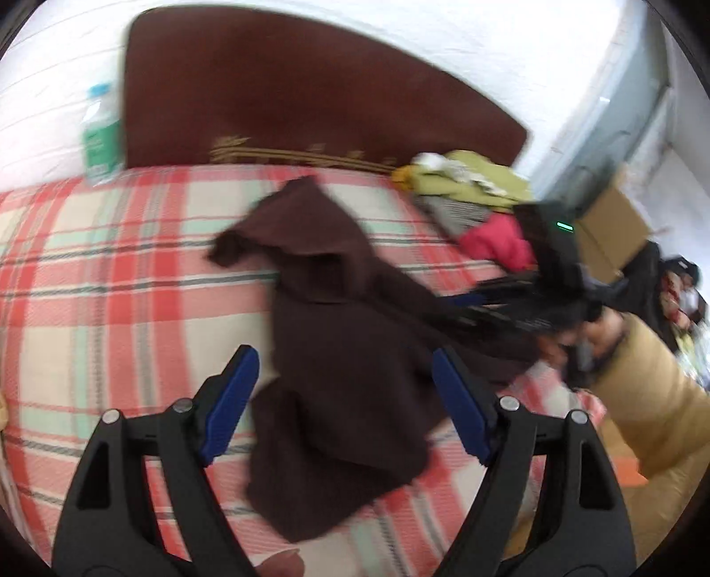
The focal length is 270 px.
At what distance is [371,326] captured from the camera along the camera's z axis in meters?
0.250

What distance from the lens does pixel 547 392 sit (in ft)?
0.988

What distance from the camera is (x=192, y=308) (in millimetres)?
214

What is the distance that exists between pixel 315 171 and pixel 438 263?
24.6 cm

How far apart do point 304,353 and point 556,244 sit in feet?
0.755

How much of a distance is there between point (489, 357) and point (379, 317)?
0.466 feet

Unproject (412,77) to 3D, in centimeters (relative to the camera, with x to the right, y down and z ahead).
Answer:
(10.7, -34.5, 34.8)

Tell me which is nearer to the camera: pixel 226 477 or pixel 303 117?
pixel 226 477

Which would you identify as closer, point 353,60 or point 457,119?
point 353,60

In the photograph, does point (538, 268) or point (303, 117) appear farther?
point (303, 117)

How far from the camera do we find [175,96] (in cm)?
25.2

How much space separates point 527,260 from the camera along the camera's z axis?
16.89 inches

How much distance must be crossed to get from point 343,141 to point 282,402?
15.93 inches

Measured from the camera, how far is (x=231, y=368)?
0.289 ft

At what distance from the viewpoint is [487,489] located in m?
0.043

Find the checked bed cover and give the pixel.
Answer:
[111, 275]

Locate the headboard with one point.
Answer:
(311,89)

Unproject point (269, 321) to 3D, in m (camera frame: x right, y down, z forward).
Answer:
(-0.069, 0.032, 0.234)

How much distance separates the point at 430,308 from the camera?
266 millimetres

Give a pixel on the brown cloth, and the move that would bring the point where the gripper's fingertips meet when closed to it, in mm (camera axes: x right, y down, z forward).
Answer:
(342, 337), offset (-4, 11, 104)
